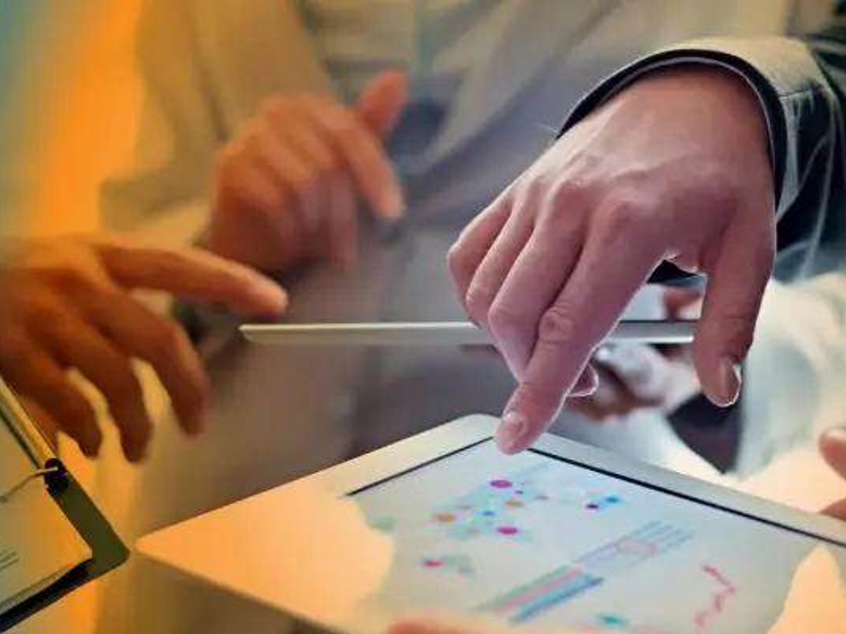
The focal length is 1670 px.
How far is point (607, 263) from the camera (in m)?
0.581
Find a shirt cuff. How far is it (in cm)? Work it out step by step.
Position in the image: (712, 59)
Edges: (601, 81), (783, 105)
Apparent size = sqrt((783 - 601)**2 + (105 - 81)**2) = 184 px
Real size ~ 6.6 cm
Depth = focal length * real size / apparent size = 1670 * 6.6 / 184 = 59.9 cm
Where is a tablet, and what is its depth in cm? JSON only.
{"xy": [558, 552], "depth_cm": 58.0}
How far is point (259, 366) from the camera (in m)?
0.613
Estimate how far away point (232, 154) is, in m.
0.617
